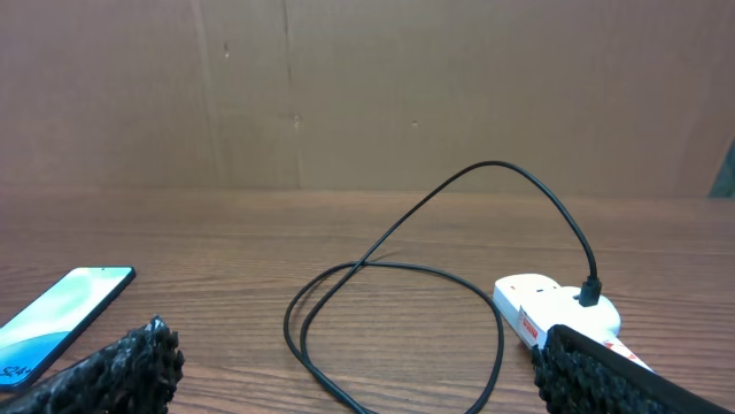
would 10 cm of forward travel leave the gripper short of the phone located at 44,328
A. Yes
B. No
A. Yes
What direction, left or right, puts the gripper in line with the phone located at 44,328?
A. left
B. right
A. left
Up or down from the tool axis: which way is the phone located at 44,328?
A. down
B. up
A. down
